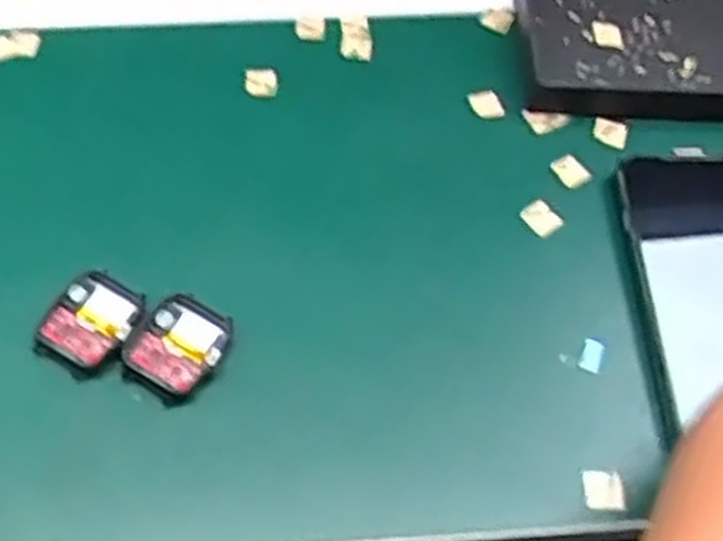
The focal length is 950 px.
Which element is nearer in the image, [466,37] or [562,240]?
[562,240]

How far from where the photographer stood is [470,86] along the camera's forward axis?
52.0 cm

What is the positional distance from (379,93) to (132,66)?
13.7cm

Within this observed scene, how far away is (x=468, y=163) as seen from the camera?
1.640ft

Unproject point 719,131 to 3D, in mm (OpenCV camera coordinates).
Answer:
(194, -76, 519)

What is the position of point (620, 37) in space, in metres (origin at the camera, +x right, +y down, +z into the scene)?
(0.144, -0.130, 0.527)

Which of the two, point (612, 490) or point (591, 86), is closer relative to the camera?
point (612, 490)

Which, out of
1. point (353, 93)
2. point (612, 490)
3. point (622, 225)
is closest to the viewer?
point (612, 490)

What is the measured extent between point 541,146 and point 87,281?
243 millimetres

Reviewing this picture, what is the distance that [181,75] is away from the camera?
51.1cm

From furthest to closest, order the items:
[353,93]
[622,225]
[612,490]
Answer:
[353,93]
[622,225]
[612,490]

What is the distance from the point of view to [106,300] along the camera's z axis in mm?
427

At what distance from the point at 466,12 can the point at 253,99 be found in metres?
0.142

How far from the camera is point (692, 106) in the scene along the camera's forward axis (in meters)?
0.507

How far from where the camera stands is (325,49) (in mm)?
527

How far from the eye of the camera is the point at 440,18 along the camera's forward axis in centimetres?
54.8

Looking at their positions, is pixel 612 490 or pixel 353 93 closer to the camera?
pixel 612 490

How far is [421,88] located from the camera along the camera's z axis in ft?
1.710

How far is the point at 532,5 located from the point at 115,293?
28.9 cm

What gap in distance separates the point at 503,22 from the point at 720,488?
32.5 centimetres

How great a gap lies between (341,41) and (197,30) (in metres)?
0.082

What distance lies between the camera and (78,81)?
507 millimetres

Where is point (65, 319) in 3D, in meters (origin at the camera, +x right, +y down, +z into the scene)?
(-0.133, 0.022, 0.422)
